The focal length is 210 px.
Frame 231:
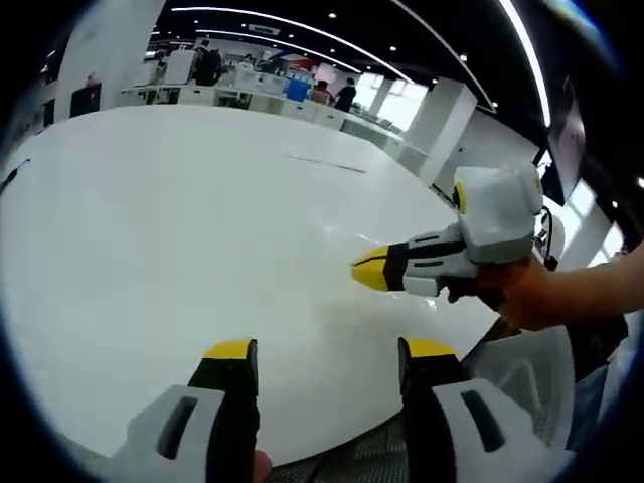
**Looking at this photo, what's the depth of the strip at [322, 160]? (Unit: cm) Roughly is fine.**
61 centimeters.

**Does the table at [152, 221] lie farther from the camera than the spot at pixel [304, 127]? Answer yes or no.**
No.

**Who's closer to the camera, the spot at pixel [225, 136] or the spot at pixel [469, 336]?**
The spot at pixel [469, 336].

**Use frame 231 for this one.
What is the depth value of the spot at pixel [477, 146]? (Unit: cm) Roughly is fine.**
355 centimeters.

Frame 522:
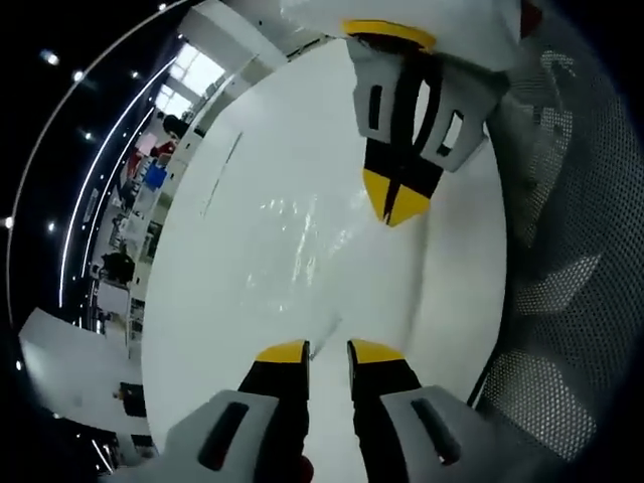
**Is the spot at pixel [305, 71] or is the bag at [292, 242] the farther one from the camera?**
The spot at pixel [305, 71].

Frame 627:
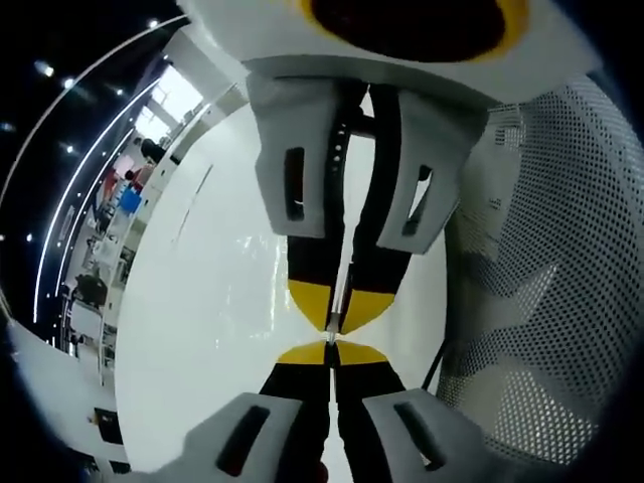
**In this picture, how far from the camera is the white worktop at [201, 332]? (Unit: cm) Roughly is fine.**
27 centimeters.

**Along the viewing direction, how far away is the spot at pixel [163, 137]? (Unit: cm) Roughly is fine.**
341 centimeters.

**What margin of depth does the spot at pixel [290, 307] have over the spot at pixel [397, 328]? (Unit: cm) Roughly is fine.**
6 centimeters.

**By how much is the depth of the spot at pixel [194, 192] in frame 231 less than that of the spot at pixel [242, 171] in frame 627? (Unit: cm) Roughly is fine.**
14 centimeters.

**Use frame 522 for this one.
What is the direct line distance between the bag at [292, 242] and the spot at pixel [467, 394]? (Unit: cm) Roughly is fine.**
26 centimeters.

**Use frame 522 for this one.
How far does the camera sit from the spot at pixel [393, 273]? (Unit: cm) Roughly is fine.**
19 centimeters.

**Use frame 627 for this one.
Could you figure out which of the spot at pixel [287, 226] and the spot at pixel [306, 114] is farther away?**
The spot at pixel [287, 226].

